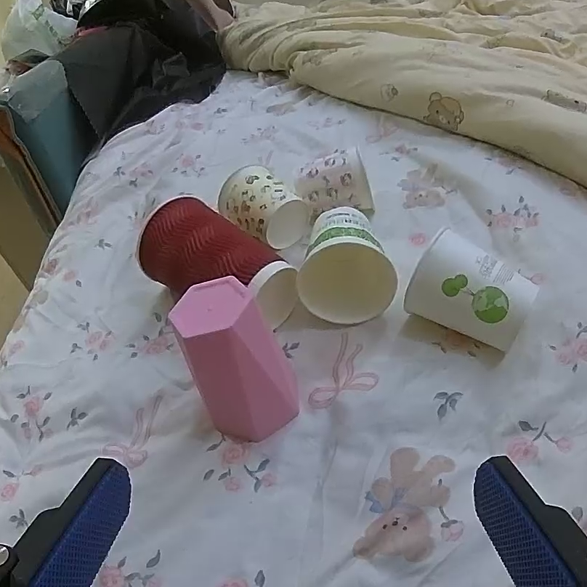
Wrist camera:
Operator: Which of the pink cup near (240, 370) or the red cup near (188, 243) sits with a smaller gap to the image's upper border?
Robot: The red cup.
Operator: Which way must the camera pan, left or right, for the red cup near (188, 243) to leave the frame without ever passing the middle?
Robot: Right.
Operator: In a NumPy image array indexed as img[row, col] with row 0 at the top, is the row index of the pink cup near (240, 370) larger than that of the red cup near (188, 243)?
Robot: Yes.
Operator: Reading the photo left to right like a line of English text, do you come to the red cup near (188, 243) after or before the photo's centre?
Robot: Before.
